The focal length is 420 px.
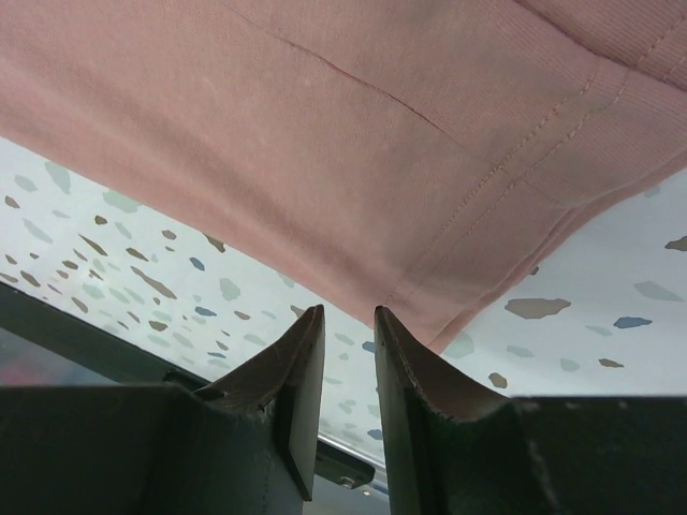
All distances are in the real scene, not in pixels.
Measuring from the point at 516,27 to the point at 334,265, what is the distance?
4.26 inches

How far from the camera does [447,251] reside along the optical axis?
0.473 feet

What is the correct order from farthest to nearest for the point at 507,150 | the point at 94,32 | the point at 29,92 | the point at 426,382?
the point at 29,92, the point at 94,32, the point at 507,150, the point at 426,382

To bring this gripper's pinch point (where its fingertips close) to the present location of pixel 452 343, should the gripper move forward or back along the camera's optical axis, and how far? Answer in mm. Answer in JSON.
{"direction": "forward", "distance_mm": 46}

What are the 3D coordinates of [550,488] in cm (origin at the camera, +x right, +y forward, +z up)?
(1.4, 3.0, -1.6)

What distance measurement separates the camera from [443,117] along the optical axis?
4.38 inches

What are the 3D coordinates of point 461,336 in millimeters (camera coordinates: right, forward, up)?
(49, 189, -32)

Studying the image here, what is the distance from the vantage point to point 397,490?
0.089 meters

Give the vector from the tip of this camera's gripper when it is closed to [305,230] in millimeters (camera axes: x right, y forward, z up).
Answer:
(-17, 18, 31)

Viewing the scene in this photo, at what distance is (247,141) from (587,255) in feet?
0.389

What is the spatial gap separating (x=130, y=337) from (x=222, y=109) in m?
0.262

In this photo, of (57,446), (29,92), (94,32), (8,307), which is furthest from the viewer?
(8,307)

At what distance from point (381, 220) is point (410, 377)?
73 millimetres

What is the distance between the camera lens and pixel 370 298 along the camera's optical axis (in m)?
0.182

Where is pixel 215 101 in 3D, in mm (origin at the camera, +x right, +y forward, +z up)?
(-45, 137, 53)

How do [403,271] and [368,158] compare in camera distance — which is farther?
[403,271]

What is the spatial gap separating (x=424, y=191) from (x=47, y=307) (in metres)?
0.354

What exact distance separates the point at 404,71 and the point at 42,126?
0.527 feet

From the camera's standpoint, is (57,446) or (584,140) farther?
(584,140)

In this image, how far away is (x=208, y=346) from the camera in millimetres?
294

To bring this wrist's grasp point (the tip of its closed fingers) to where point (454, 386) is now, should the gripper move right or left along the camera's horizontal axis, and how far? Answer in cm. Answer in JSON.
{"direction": "right", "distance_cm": 2.1}

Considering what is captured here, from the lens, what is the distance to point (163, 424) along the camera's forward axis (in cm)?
3.4

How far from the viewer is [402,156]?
0.410 feet

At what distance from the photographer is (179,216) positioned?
19.1 centimetres

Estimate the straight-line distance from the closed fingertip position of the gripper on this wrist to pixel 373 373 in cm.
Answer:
10.7

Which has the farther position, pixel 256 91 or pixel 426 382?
pixel 256 91

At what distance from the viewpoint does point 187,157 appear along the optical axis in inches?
6.33
